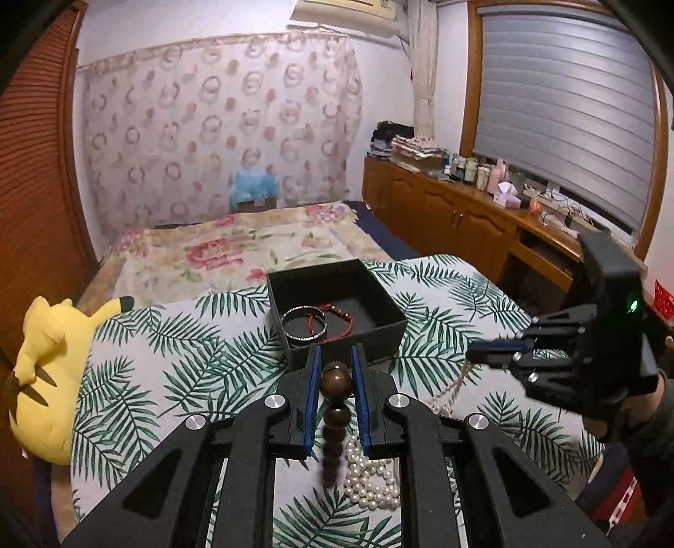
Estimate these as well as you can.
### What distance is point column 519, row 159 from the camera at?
About 1.266 m.

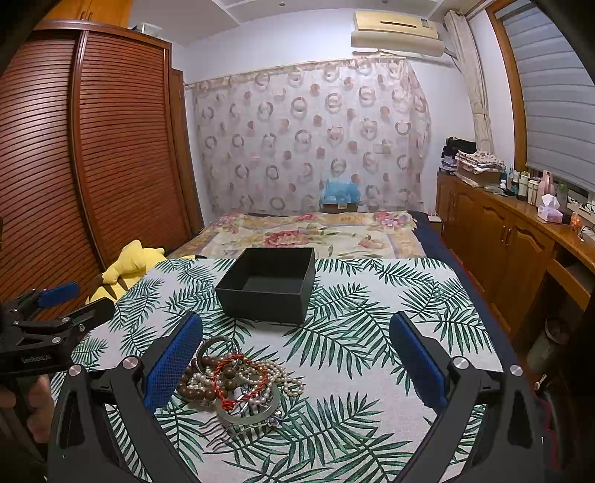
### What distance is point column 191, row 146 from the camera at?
About 2.130 m.

